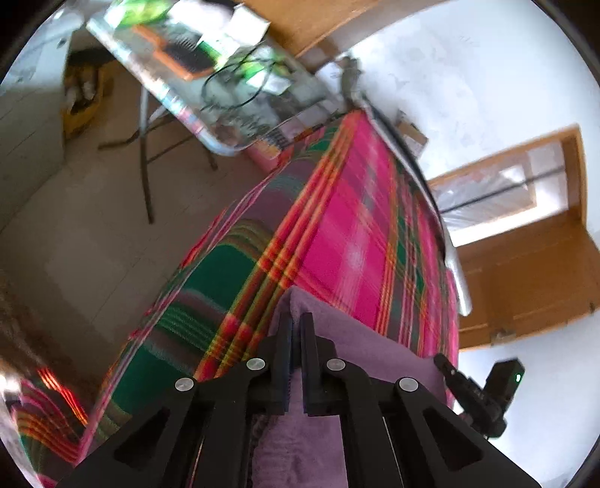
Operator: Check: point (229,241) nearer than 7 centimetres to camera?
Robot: No.
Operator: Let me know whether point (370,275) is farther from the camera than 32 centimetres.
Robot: No.
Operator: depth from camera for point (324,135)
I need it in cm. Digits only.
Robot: 27.7
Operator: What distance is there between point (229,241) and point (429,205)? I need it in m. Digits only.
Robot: 0.572
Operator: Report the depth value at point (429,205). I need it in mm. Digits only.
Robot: 532
